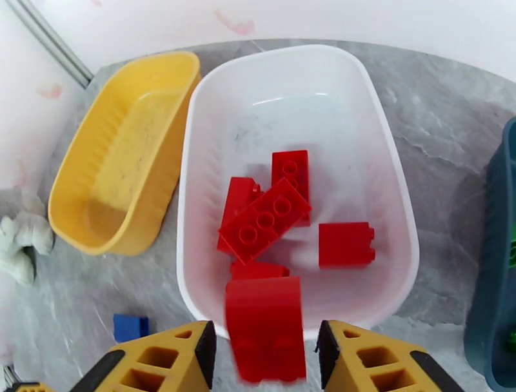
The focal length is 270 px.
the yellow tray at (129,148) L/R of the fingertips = left
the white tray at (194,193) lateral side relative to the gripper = left
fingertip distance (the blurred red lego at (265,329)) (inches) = 0.1
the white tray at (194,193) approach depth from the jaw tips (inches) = 5.2
